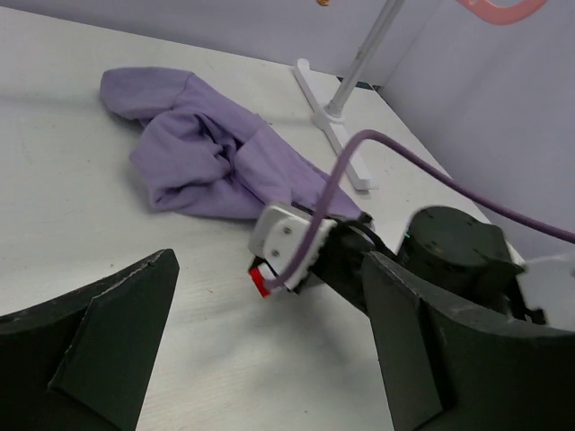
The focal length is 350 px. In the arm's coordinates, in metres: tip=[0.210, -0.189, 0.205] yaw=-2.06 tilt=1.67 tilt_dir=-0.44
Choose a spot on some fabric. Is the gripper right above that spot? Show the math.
Fabric: pixel (208, 159)
Spot straight below the gripper: (172, 401)
Gap right in the picture: about -0.024 m, ignoring height (the point only appears right of the landing spot because of the viewpoint)
Gap up in the picture: about 0.233 m
Picture right, in the arm's axes = (cos(yaw), sin(yaw)) = (cos(-2.06), sin(-2.06)) = (-0.470, -0.883)
Picture up, in the arm's axes = (-sin(yaw), cos(yaw)) = (0.883, -0.470)
Move = gap right * picture right + gap up * picture up = -0.024 * (-0.470, -0.883) + 0.233 * (0.883, -0.470) = (0.217, -0.088) m
New position = tip + move = (0.210, -0.189) + (0.217, -0.088) = (0.427, -0.277) m
Distance to move = sqrt(0.217^2 + (-0.088)^2) = 0.234 m
Lined up (within 0.02 m)? 0.234 >= 0.02, so no
